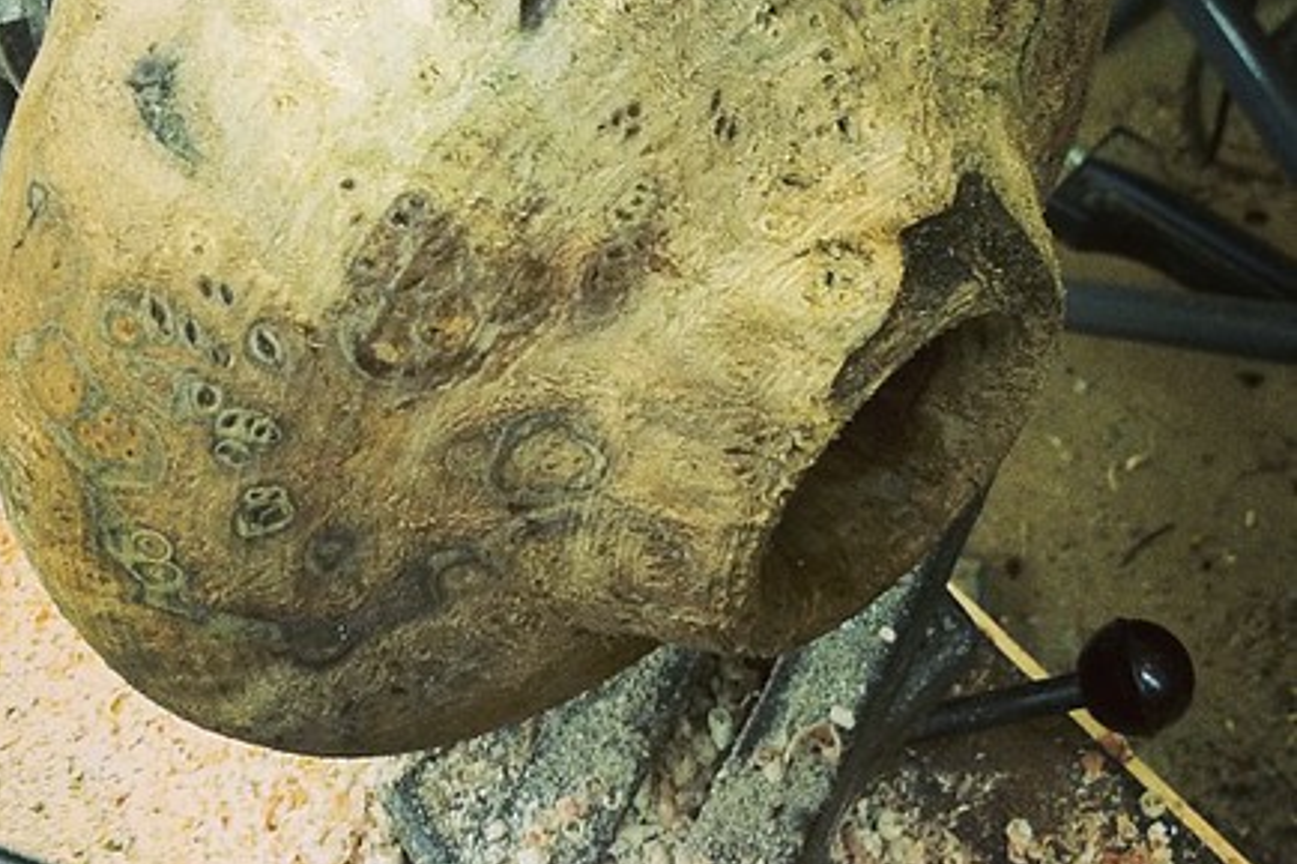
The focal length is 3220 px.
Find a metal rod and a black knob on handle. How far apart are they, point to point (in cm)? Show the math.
Metal rod: pixel (999, 707), depth ≈ 76.4 cm
Black knob on handle: pixel (1098, 686), depth ≈ 75.3 cm
Gap across the image ≈ 2.2 cm
Depth gap = 76.4 - 75.3 = 1.1 cm
Total distance = sqrt(gap across the image^2 + depth gap^2) = sqrt(2.2^2 + 1.1^2) = 2.5 cm
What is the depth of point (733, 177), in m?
0.53
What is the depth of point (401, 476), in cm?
54.5
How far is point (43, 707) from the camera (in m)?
0.78
